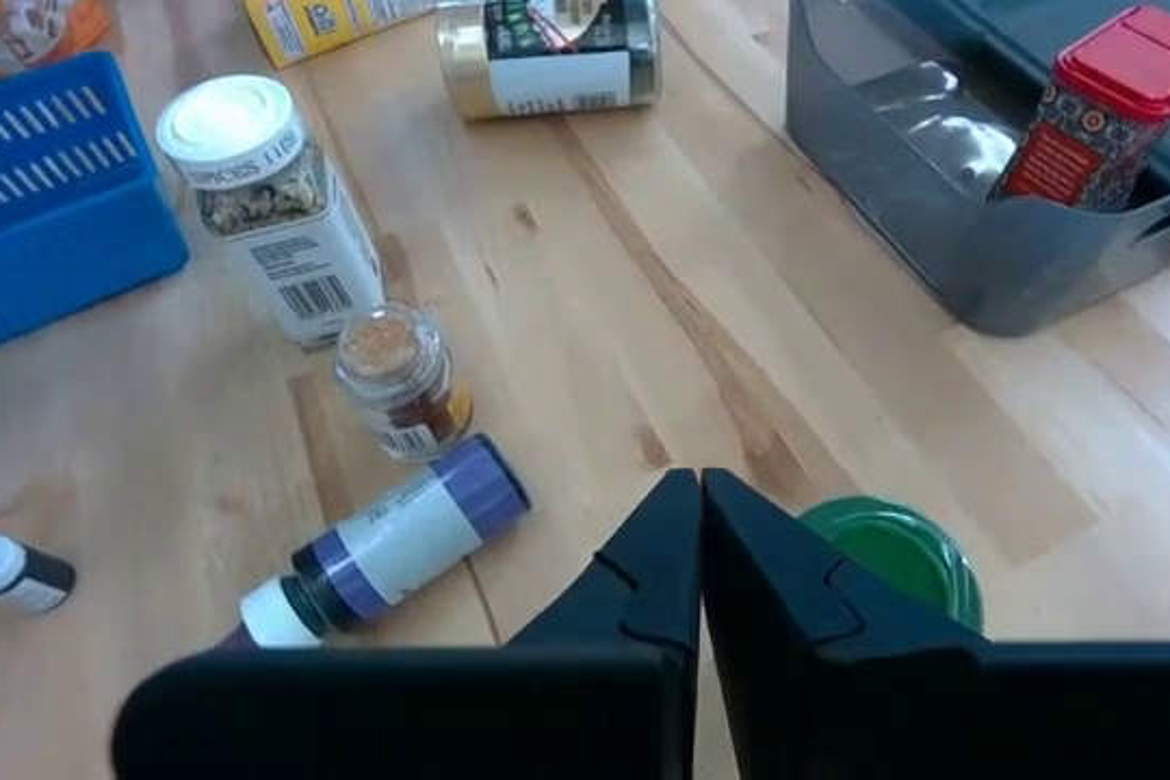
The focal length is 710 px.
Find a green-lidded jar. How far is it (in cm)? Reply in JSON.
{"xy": [891, 540], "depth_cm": 15.2}
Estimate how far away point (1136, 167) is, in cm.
30.0
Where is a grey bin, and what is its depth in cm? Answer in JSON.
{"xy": [1045, 261], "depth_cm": 26.2}
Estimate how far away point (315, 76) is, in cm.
42.2
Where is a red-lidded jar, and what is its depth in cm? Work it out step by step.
Location: (1132, 74)
Edge pixels: (1054, 76), (1150, 151)
Span in the image = sqrt((1150 - 1054)^2 + (151 - 76)^2) = 122 px
Physical span: about 4.9 cm
Depth = focal length * physical span / span in the image = 710 * 4.9 / 122 = 28.5 cm
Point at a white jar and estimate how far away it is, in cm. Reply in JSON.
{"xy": [241, 148], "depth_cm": 22.7}
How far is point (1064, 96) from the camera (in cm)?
28.0
